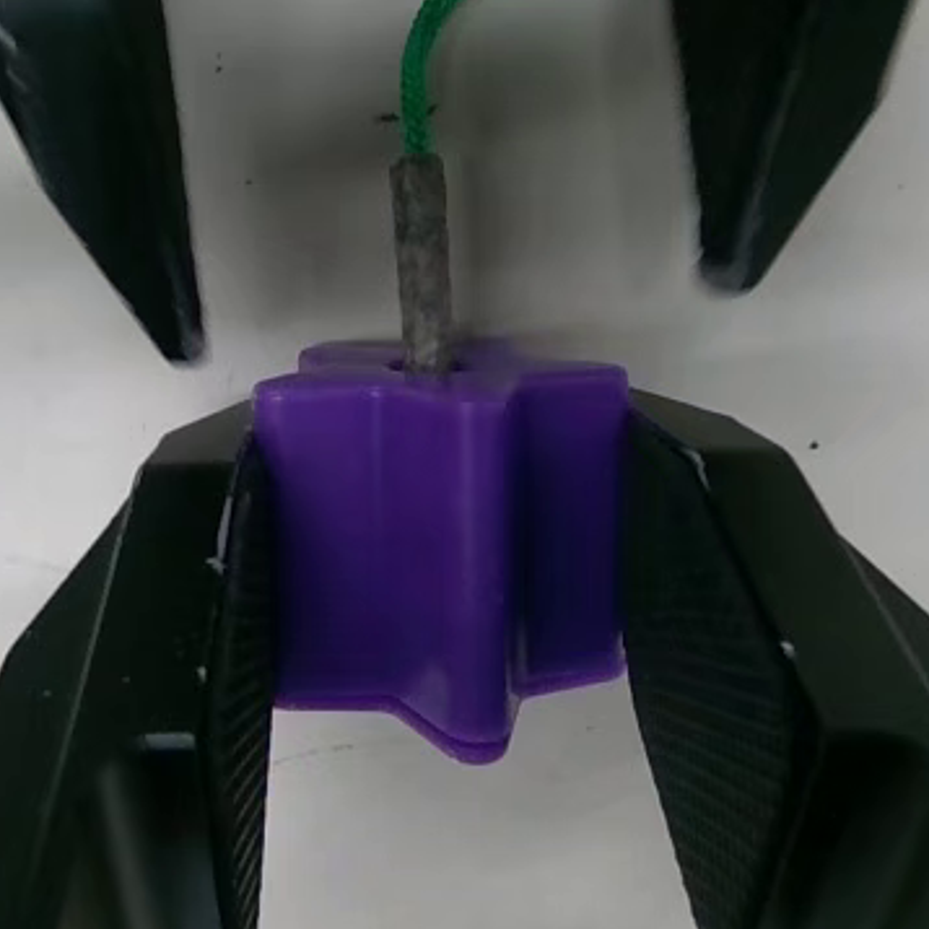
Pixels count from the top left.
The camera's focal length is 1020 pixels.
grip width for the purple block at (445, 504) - 0.03 metres
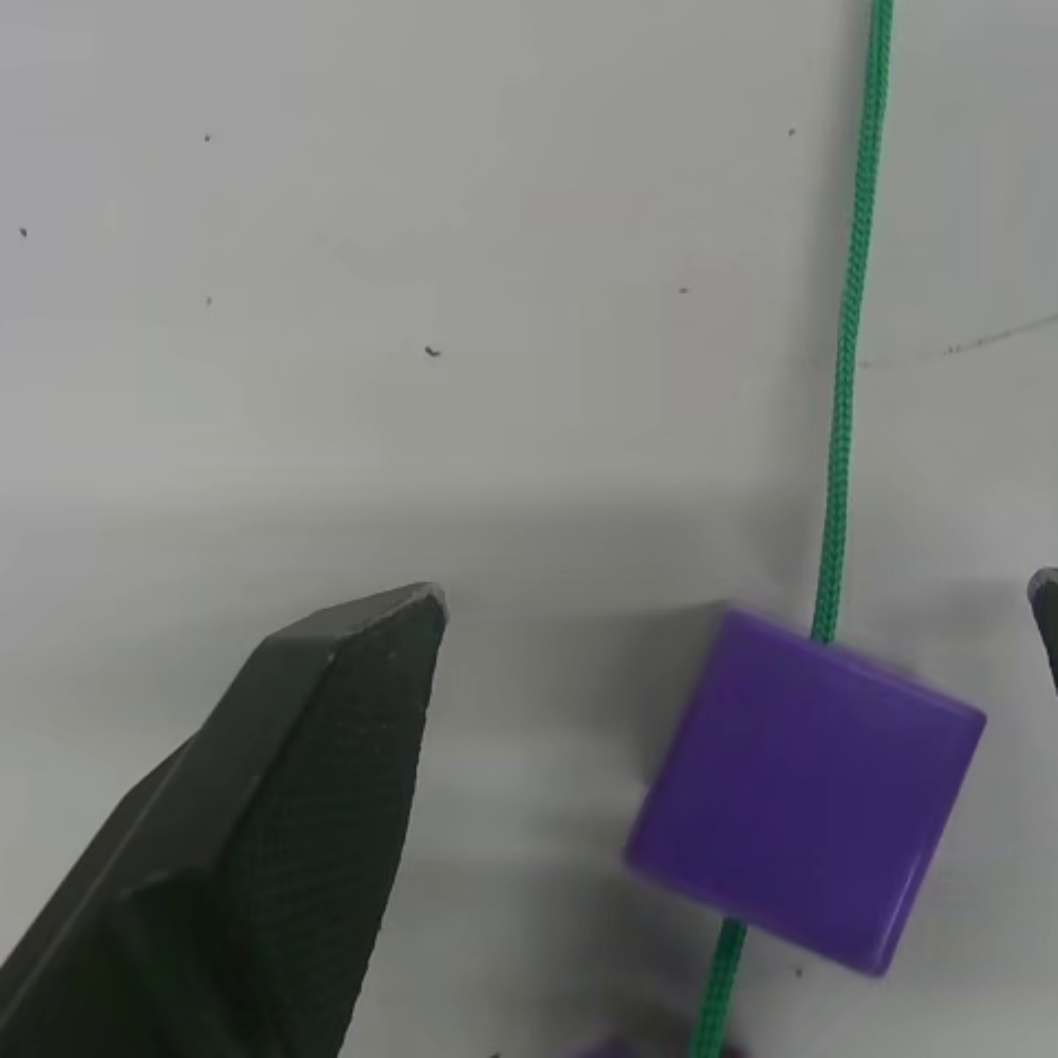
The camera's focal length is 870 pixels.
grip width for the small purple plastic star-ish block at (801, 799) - 0.03 metres
